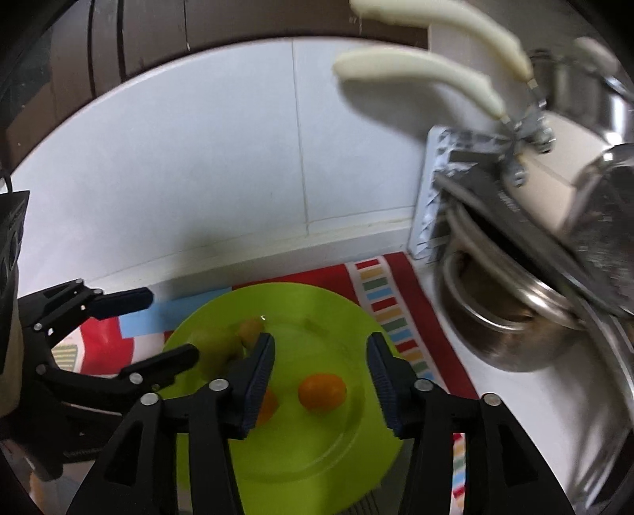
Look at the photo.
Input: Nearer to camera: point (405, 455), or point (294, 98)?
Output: point (405, 455)
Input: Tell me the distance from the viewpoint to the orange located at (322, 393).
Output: approximately 160 mm
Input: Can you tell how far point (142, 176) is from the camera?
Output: approximately 164 mm
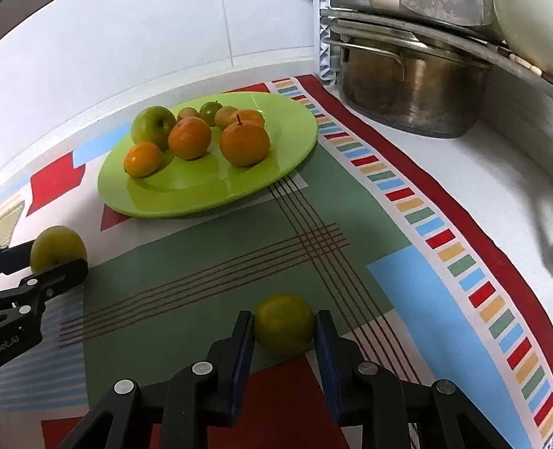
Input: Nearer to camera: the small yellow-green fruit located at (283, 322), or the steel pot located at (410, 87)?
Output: the small yellow-green fruit
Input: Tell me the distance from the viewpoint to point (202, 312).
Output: approximately 140 mm
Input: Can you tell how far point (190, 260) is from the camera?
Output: approximately 165 mm
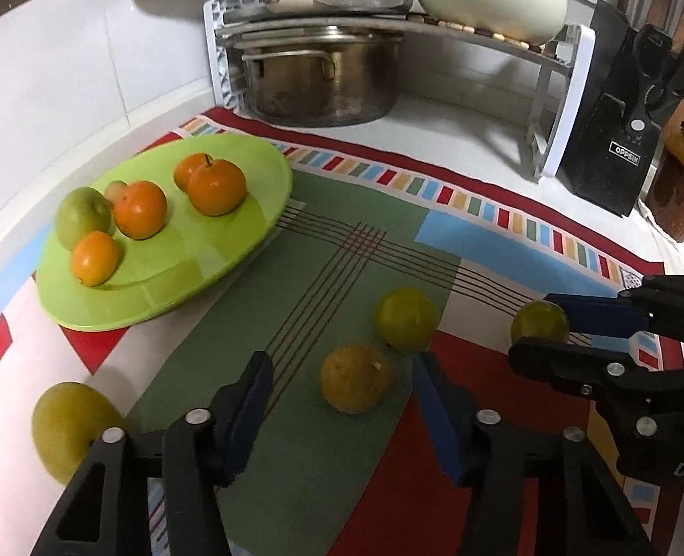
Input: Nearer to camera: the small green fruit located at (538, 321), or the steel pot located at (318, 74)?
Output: the small green fruit
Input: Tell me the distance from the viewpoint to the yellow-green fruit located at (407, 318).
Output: approximately 128 mm
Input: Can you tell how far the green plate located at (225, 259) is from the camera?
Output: approximately 155 mm
